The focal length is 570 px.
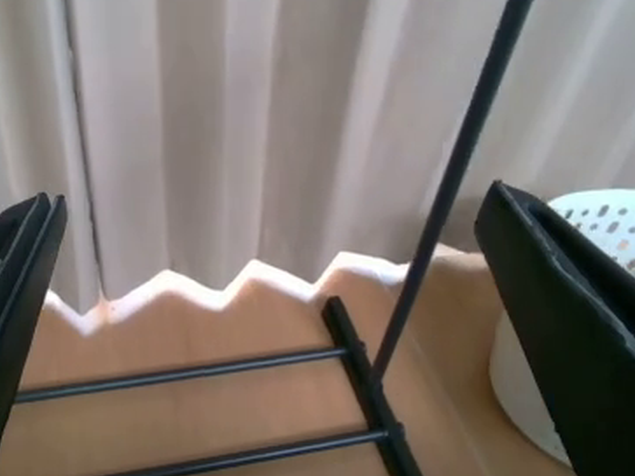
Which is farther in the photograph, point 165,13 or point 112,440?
point 112,440

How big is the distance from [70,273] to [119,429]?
269mm

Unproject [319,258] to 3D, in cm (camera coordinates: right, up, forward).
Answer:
(0.0, -3.8, 113.7)

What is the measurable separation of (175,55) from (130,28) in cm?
7.8

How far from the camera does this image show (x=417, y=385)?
1055 millimetres

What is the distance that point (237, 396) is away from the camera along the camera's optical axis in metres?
0.967

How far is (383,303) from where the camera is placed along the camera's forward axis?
118.9cm

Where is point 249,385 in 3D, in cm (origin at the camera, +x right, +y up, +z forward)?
(-11.9, -25.5, 98.7)

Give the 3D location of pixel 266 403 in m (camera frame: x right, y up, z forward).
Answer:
(-0.087, -0.278, 0.966)

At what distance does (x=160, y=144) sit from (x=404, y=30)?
42.4 centimetres

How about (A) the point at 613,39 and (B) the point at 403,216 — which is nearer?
(A) the point at 613,39

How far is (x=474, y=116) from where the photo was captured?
64.6 cm

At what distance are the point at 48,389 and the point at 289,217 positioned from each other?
52.3 cm

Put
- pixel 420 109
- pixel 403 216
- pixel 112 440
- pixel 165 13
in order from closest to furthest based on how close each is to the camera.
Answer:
pixel 165 13, pixel 112 440, pixel 420 109, pixel 403 216

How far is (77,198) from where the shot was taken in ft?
2.702

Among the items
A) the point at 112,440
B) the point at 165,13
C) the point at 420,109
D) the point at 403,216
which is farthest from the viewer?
the point at 403,216

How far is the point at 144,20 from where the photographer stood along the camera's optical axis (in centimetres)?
72.8

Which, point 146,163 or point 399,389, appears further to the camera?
point 399,389

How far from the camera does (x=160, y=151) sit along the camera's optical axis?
34.88 inches

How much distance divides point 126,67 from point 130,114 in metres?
0.074

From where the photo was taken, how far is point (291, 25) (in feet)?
2.746

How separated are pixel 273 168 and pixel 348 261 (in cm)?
32.1

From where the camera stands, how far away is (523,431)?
100.8 centimetres
